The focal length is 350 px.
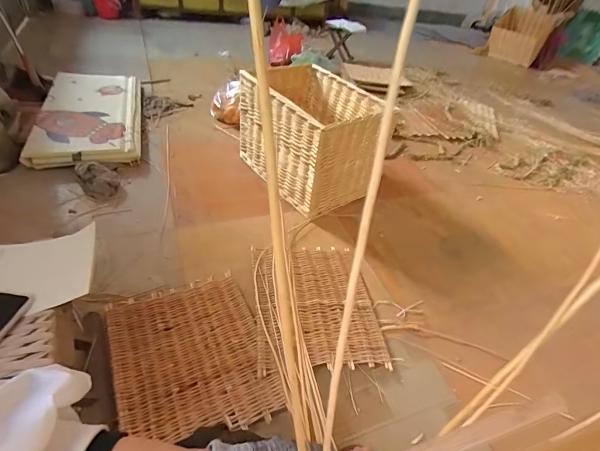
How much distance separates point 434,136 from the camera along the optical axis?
182.7 cm

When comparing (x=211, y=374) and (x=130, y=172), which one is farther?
(x=130, y=172)

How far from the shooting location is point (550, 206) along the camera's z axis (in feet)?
4.732

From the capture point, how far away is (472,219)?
4.390ft

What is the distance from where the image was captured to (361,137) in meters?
1.172

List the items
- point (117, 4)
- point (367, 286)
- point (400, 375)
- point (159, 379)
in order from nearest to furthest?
point (159, 379)
point (400, 375)
point (367, 286)
point (117, 4)

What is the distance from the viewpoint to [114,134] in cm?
135.8

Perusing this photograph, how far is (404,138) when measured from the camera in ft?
5.878

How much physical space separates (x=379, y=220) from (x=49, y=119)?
1283mm

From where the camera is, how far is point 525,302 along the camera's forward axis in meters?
1.098

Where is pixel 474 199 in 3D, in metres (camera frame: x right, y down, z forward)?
(0.735, -0.110, 1.466)

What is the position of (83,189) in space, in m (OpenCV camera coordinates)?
(-0.740, -0.123, 1.191)

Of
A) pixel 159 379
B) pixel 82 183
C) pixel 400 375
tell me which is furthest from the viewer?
pixel 82 183

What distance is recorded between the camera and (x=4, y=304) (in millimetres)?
571

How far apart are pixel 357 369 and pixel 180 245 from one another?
0.648m

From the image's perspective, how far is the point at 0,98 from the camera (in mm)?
1202

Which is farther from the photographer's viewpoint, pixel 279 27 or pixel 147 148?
pixel 279 27

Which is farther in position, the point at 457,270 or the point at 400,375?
the point at 457,270

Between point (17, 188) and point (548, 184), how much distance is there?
208.5cm

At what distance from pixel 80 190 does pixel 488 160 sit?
172.4 cm

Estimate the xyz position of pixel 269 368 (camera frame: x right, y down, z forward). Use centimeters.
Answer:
(-7.2, 33.4, 81.8)

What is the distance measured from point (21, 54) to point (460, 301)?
1.914 meters

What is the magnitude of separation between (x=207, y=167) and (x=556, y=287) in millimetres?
1391
